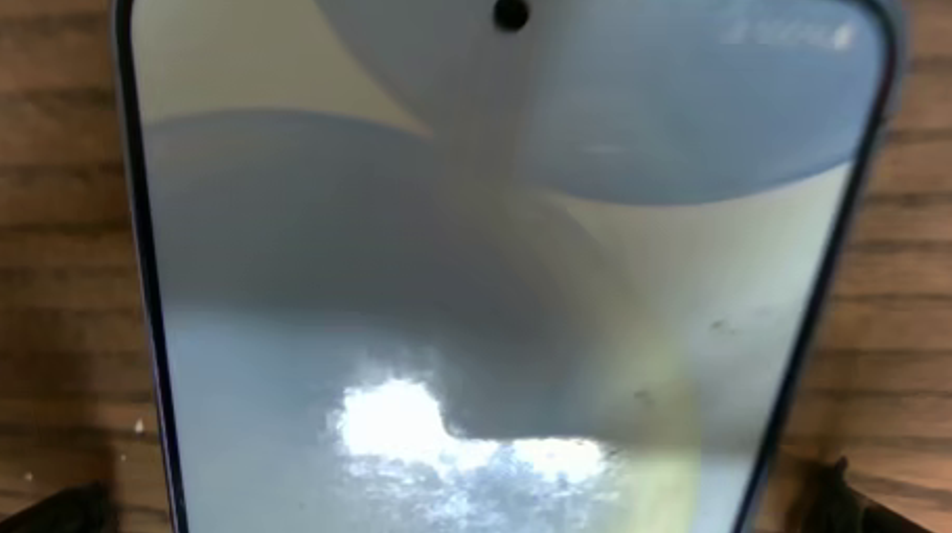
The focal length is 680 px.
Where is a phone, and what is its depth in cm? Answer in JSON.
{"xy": [496, 159], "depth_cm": 7.1}
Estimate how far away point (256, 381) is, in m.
0.083
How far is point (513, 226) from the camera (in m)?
0.074
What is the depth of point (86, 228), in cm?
8.0
